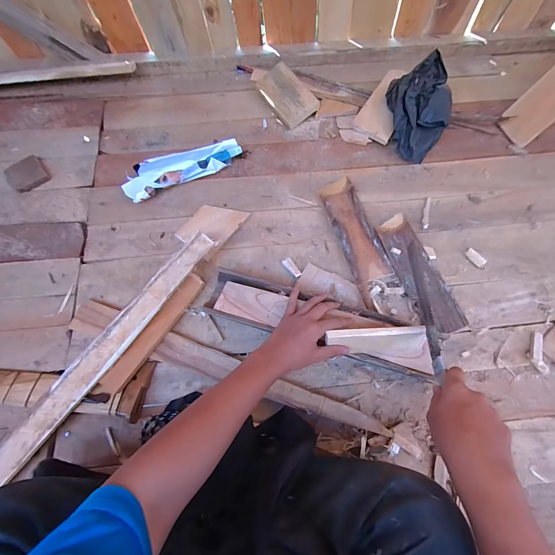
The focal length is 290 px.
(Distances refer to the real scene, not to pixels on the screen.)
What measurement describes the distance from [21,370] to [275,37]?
97.0cm

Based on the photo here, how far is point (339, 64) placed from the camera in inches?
31.65

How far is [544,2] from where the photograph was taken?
2.568 feet

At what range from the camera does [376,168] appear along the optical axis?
0.673 m

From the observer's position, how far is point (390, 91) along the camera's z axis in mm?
657

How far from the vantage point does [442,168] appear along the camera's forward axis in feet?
2.220

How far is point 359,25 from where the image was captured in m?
0.775

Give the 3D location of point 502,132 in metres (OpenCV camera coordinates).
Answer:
(0.562, -0.362, 0.713)

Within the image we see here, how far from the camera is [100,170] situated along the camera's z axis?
2.200 feet

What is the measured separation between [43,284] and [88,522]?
0.504 meters

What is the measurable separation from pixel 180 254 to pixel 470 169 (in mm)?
692

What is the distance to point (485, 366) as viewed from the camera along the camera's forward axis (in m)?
0.521

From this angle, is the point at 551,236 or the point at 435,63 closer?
the point at 551,236

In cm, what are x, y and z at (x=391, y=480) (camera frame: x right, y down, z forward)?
(13.0, 23.1, 32.5)

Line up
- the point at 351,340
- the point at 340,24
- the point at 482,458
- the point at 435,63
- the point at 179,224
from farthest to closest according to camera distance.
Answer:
the point at 340,24
the point at 435,63
the point at 179,224
the point at 351,340
the point at 482,458

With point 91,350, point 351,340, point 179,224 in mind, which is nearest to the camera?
point 351,340

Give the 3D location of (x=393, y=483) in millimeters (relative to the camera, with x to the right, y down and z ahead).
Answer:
(130, 232, 321)

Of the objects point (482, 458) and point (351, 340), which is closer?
point (482, 458)

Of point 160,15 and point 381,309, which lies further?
point 160,15

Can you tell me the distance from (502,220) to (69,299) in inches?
36.93

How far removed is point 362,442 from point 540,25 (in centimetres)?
123.5

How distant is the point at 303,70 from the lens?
2.596ft

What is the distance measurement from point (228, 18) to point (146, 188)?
0.506 metres
